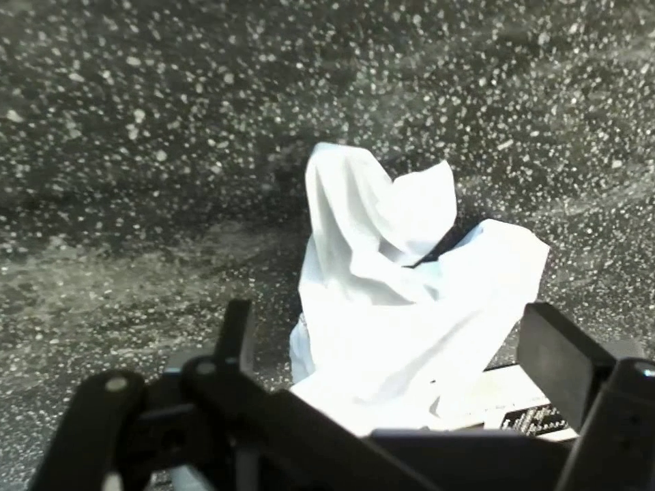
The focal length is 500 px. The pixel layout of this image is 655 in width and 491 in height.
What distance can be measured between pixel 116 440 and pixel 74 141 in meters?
0.119

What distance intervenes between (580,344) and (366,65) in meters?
0.112

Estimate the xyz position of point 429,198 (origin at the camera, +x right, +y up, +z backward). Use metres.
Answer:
(0.038, 0.018, -0.193)

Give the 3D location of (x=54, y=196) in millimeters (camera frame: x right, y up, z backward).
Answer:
(-101, 18, -180)

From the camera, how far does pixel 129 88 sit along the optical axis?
0.163 m

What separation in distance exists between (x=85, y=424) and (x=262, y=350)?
0.174 meters

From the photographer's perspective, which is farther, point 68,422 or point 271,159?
point 271,159

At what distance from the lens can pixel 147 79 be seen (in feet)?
0.533

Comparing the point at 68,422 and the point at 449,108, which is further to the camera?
the point at 449,108

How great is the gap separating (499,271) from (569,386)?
0.274 feet

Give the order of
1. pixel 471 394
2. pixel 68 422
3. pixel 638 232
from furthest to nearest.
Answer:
1. pixel 471 394
2. pixel 638 232
3. pixel 68 422

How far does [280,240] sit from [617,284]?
20.0 centimetres

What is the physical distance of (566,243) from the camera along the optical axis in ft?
0.862

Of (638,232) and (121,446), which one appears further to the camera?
(638,232)

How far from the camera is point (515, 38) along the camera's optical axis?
7.32 inches

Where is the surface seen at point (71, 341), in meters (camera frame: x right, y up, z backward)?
(-0.120, -0.045, -0.226)

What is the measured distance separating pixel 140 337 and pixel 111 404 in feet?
0.483

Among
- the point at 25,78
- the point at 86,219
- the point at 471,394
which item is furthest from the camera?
the point at 471,394

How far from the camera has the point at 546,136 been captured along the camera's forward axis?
217 mm

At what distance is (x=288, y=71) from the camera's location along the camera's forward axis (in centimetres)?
17.3

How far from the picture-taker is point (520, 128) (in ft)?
0.695

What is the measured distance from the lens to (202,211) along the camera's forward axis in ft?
0.655

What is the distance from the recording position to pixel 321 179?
7.17 inches
